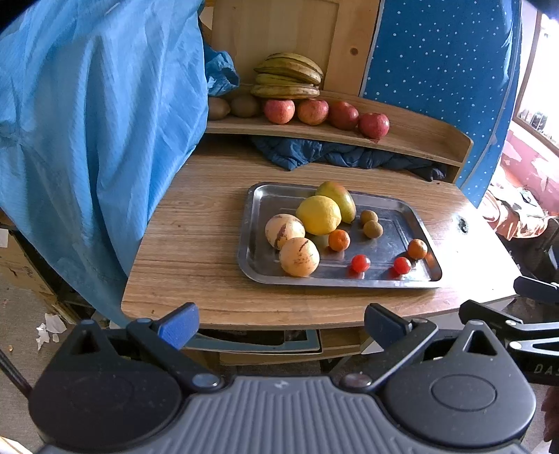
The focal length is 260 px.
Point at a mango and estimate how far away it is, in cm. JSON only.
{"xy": [341, 199], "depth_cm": 37.7}
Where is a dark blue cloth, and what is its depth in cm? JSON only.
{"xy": [314, 152], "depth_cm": 51.4}
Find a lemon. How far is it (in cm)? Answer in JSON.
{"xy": [319, 215], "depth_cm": 34.4}
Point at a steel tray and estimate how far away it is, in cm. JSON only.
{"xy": [252, 224], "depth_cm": 36.5}
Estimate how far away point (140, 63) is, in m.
0.242
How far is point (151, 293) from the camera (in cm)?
27.1
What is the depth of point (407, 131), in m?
0.587
